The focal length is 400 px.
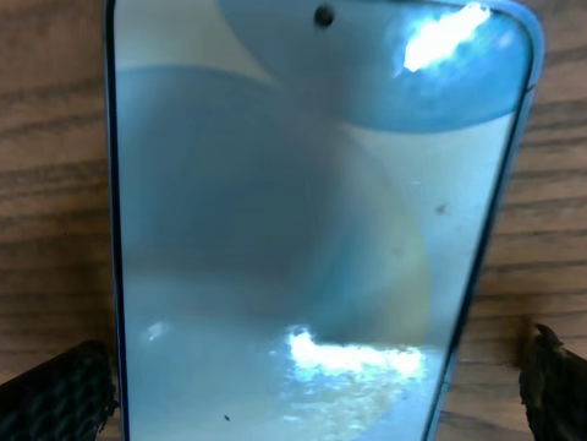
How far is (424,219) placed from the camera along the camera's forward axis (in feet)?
0.250

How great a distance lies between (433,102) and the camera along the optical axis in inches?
2.71

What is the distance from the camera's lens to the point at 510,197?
0.083m

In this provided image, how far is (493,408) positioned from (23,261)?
12.1cm

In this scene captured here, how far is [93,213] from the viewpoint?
8.8cm

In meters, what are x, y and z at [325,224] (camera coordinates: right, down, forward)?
(0.006, 0.001, 0.078)

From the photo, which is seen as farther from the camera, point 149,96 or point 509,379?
point 509,379

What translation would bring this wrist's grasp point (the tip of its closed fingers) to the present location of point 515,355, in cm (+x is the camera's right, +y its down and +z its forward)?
(5.3, -0.1, 0.1)

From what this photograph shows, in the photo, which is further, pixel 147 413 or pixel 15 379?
pixel 147 413

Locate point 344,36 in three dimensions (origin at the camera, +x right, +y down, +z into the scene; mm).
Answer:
(9, -31, 66)

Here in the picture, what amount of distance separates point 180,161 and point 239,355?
0.144ft

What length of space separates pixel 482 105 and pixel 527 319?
0.054 meters

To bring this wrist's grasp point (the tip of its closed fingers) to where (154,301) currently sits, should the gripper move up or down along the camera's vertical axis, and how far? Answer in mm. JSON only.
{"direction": "up", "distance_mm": 17}

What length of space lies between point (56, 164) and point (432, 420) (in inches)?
4.14

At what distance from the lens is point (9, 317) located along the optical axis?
97mm

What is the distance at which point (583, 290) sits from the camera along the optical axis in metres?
0.089

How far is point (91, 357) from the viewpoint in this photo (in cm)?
8.4

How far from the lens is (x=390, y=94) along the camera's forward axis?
0.225 ft

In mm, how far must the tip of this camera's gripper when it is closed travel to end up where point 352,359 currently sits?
14

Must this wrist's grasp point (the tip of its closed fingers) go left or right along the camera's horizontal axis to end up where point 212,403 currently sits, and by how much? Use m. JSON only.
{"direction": "left", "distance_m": 0.020}

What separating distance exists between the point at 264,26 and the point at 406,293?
5.7cm

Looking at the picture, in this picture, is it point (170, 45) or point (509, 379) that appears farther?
point (509, 379)

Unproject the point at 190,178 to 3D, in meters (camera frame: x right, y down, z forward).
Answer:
(-0.019, -0.008, 0.076)

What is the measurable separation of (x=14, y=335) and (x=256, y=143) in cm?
7.9

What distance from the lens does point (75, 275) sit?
0.093 m
